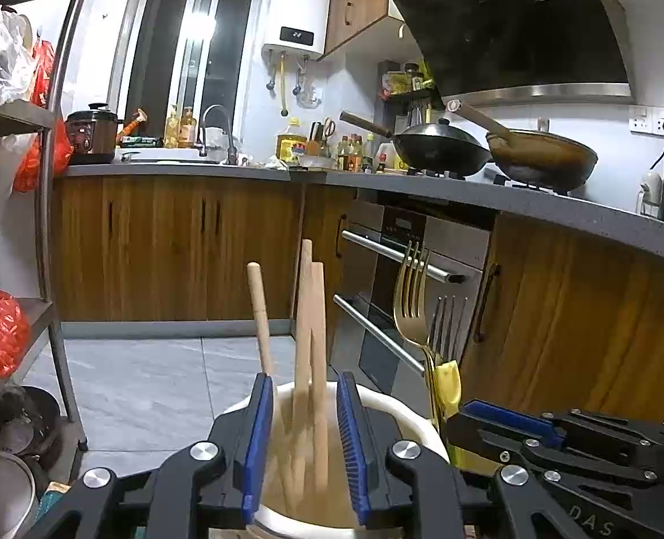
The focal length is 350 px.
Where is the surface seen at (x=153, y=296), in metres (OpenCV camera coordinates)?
(-0.783, 0.109, 1.412)

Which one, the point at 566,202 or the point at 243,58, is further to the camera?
the point at 243,58

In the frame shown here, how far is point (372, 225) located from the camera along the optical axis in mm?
1020

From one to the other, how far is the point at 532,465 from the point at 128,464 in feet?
3.319

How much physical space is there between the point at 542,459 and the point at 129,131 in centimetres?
222.0

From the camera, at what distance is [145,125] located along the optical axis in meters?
1.777

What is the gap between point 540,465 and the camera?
11.0cm

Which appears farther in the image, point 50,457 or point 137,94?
point 137,94

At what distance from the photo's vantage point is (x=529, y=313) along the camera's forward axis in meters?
0.525

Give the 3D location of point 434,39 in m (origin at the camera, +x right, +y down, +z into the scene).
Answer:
(0.438, -0.953, 1.192)

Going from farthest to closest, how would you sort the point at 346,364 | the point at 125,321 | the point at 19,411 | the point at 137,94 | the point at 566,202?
the point at 137,94 → the point at 125,321 → the point at 346,364 → the point at 19,411 → the point at 566,202

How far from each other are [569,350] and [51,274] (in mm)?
1034

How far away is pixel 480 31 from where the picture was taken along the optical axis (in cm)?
98.4

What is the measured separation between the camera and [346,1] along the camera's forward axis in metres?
1.531

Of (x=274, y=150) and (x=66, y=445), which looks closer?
(x=66, y=445)

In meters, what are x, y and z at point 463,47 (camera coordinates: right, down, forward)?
(0.522, -0.868, 1.107)

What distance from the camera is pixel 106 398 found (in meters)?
0.988

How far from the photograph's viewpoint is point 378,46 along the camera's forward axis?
1.570 m

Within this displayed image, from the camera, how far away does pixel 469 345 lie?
0.652 metres

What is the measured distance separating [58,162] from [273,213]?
94.1cm

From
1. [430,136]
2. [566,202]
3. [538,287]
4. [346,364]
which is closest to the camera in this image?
[566,202]

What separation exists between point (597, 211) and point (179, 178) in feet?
4.623

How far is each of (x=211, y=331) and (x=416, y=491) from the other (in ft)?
5.327
